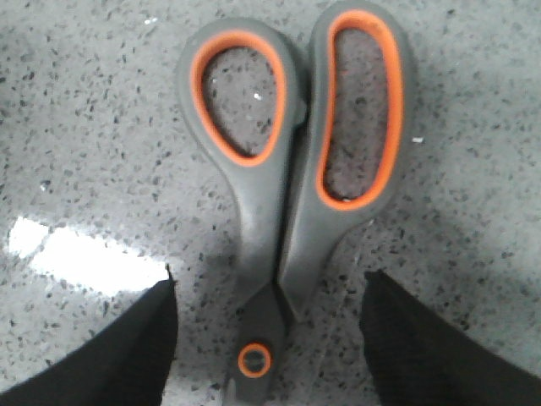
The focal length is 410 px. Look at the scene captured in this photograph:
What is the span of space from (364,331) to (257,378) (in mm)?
41

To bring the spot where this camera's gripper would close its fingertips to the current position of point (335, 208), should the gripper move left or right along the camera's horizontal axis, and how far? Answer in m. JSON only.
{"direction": "right", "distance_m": 0.019}

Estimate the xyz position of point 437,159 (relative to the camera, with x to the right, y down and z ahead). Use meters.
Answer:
(0.058, -0.012, 0.147)

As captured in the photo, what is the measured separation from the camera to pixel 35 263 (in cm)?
14.0

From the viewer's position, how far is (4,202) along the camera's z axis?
0.459 ft

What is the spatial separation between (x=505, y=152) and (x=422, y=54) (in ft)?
0.150

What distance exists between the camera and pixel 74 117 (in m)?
0.141

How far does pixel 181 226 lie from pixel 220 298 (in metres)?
0.028

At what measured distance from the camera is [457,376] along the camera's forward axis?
67 millimetres

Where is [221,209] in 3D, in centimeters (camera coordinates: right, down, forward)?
(-1.8, 0.5, 14.3)

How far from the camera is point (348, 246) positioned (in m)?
0.145

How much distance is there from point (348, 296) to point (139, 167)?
0.279 feet

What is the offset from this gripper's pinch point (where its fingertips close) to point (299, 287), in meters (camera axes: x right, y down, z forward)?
(0.008, -0.002, 0.017)

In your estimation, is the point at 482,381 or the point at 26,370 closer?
the point at 482,381

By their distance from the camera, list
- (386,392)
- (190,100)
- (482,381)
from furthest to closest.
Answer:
(190,100)
(386,392)
(482,381)

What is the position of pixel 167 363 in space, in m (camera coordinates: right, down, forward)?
(-0.026, 0.041, 0.101)

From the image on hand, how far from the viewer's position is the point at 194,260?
0.467ft

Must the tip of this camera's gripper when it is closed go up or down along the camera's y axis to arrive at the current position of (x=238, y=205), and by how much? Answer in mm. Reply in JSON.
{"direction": "up", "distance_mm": 28}

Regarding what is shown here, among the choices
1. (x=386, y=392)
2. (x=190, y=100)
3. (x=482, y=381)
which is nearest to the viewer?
(x=482, y=381)

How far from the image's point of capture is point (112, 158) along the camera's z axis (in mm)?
142

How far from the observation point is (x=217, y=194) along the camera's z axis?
0.469 feet

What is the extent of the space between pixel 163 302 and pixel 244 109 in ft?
0.240

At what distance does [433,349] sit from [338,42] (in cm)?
10.6

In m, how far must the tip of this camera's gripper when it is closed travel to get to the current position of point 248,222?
0.029

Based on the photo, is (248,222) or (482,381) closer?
(482,381)

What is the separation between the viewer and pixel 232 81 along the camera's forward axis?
144 mm
